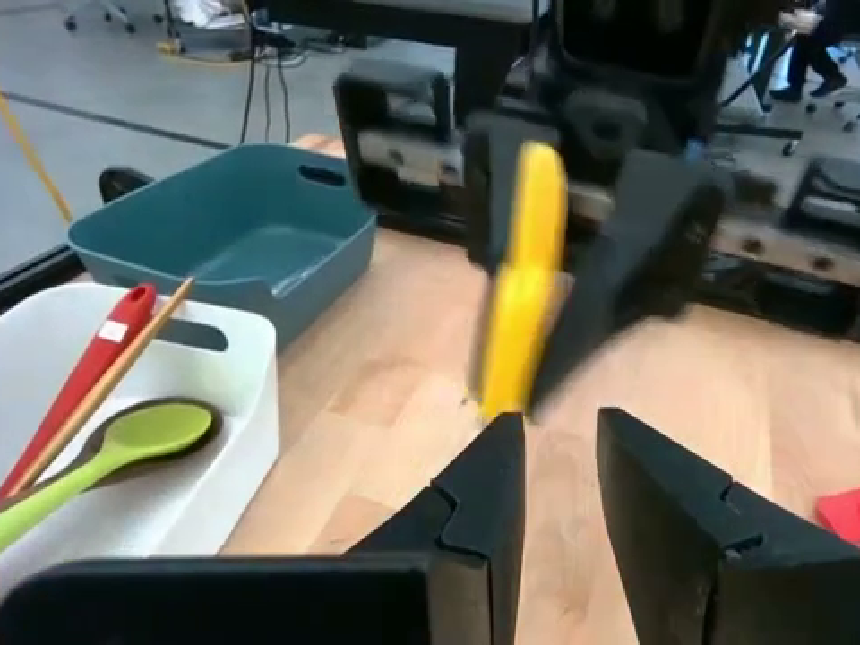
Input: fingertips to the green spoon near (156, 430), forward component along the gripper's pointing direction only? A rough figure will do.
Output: 17 centimeters
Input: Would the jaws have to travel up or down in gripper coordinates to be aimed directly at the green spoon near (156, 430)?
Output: Down
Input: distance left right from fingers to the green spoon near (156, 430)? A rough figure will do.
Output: Left 19 centimeters
